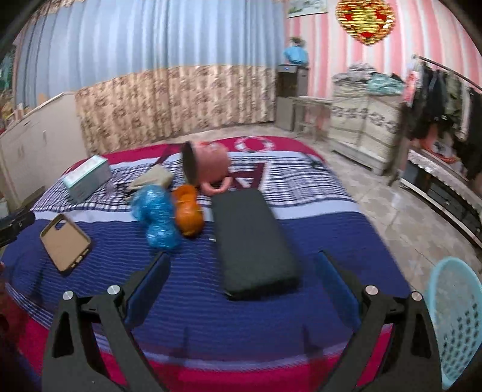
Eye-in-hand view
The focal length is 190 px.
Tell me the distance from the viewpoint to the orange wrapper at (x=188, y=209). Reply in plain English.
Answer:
Estimated at 21.9 centimetres.
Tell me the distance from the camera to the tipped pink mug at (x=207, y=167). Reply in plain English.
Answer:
Estimated at 28.0 centimetres.
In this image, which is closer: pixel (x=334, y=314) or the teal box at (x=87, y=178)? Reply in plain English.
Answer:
Pixel (x=334, y=314) is nearer.
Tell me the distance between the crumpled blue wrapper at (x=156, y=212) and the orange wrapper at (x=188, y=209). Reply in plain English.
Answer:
4.0 centimetres
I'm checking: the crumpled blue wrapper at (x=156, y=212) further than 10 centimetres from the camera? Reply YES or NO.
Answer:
YES
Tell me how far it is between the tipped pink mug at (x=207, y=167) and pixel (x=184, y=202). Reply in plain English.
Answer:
Somewhere around 7.5 centimetres.
